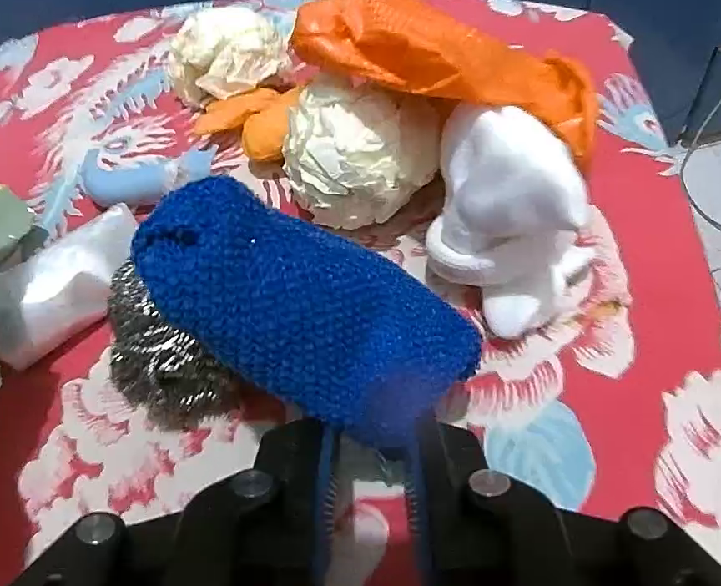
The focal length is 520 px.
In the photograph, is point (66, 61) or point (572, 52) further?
point (66, 61)

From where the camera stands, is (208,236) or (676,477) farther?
(676,477)

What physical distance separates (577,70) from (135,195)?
17.7cm

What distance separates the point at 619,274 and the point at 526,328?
0.049 m

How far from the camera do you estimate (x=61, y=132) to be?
0.823ft

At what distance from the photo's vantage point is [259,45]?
0.219m

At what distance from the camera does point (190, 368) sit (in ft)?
0.419

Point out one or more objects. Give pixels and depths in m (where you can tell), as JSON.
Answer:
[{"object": "orange bag", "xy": [440, 60], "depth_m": 0.120}, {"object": "steel wool ball", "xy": [161, 351], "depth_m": 0.126}, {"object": "clear plastic wrapper", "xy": [66, 286]}, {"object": "blue knitted scrubber", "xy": [290, 299], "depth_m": 0.089}, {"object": "cable", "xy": [684, 162]}]

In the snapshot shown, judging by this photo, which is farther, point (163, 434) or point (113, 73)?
point (113, 73)

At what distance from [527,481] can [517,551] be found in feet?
0.247

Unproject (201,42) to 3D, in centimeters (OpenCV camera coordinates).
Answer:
(-7.7, -11.8, 21.5)

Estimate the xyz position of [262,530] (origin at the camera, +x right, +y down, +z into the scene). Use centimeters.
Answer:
(-1.6, 3.8, 7.4)

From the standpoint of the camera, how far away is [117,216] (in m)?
0.159

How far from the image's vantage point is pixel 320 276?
0.092 m

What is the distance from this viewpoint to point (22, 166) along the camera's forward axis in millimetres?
237

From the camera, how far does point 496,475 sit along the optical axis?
0.270ft

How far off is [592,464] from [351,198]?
113 mm

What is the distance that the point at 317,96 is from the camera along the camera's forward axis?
0.517 ft
